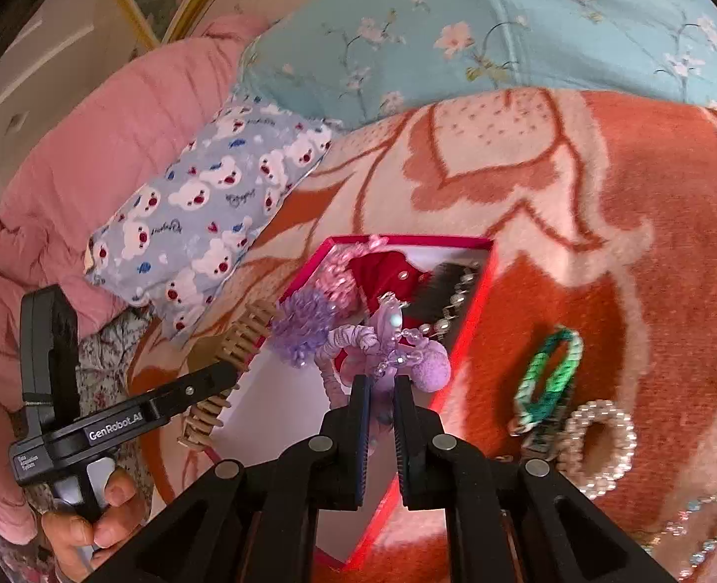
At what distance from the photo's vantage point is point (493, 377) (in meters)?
0.21

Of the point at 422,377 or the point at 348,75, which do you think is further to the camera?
the point at 348,75

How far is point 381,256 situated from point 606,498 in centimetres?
27.1

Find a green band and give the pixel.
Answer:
[550,366]

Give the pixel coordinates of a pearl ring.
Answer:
[600,446]

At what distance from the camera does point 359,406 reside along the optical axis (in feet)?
0.32

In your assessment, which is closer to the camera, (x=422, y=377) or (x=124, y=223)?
(x=422, y=377)

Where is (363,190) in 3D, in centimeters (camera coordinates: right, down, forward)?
(0.6, -15.9, 46.6)

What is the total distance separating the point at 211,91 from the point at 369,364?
0.77 m

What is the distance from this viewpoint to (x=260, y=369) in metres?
0.32

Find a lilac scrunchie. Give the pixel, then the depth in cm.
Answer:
(366,341), 13.4 cm

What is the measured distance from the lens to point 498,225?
0.29 m

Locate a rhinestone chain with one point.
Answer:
[700, 535]

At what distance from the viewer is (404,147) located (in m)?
0.47

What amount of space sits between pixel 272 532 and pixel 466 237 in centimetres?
27.0

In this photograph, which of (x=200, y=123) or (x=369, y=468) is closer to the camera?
(x=369, y=468)

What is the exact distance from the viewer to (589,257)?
228 mm

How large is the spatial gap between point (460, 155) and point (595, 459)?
0.40 m

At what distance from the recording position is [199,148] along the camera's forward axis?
1.623 ft

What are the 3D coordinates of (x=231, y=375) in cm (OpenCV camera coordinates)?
(-8.7, 5.5, 18.9)

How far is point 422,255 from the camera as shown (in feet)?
1.01
